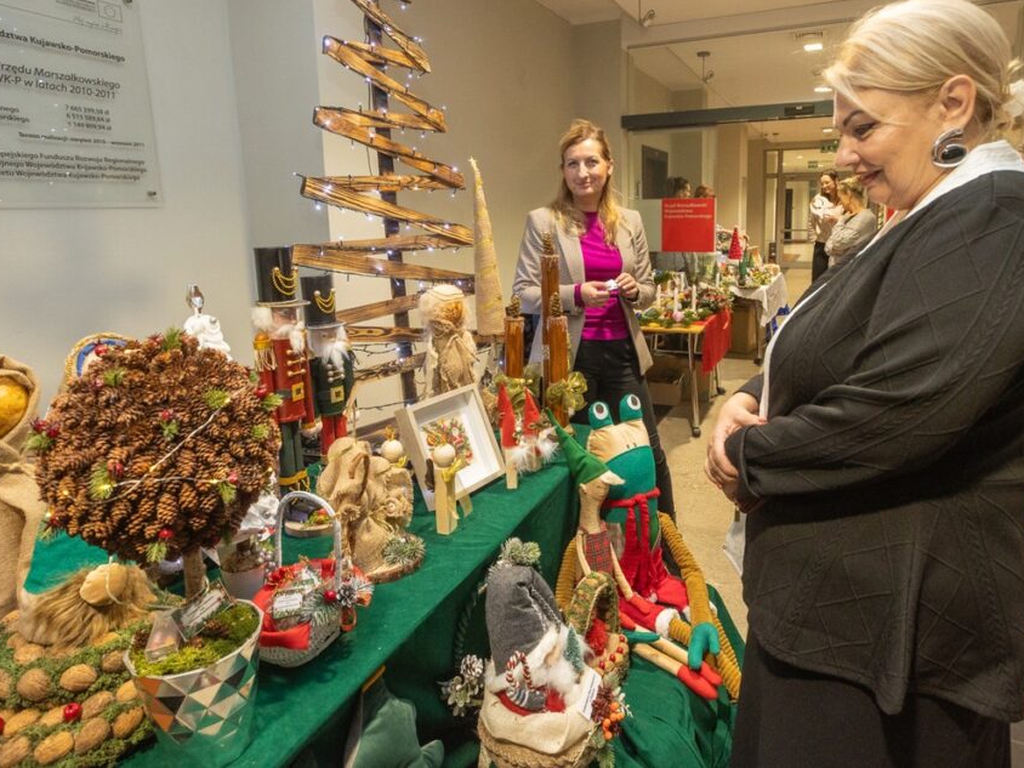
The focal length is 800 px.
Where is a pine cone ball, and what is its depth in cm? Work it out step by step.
Location: (157, 449)
Opposite edges: (50, 504), (256, 397)
Size in pixels = sqrt((256 - 50)^2 + (504 - 397)^2) = 232 px
Physical size ≈ 28.6 cm
Depth = focal length * physical size / size in pixels = 800 * 28.6 / 232 = 98.6 cm
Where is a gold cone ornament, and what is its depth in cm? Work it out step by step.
Location: (484, 263)
Opposite edges: (474, 160), (493, 335)
Size in pixels = sqrt((493 - 474)^2 + (335 - 160)^2) = 176 px
Physical size ≈ 47.3 cm
Depth = focal length * physical size / size in pixels = 800 * 47.3 / 176 = 215.0 cm
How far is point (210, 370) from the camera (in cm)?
105.9
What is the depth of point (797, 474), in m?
1.158
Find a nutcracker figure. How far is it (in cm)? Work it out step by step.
Location: (284, 354)
Opposite edges: (271, 248), (296, 487)
Size in pixels = sqrt((296 - 271)^2 + (487 - 248)^2) = 240 px
Physical size ≈ 47.2 cm
Depth = focal length * physical size / size in pixels = 800 * 47.2 / 240 = 157.3 cm
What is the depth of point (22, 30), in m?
2.368
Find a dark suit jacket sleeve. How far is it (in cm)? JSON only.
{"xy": [912, 360], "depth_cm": 105.7}
